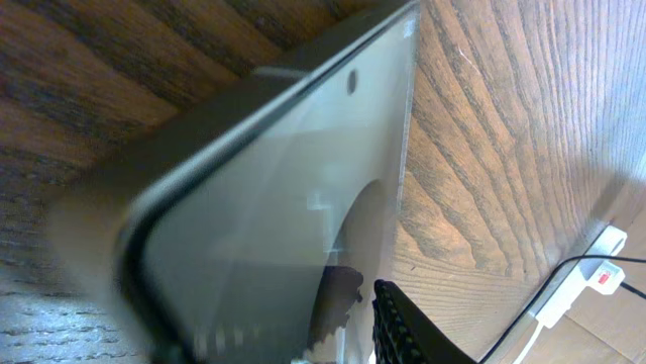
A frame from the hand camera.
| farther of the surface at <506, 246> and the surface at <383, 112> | surface at <506, 246> |
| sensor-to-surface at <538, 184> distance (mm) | 216 |
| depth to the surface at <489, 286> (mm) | 274 |
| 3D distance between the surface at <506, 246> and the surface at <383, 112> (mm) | 206 |
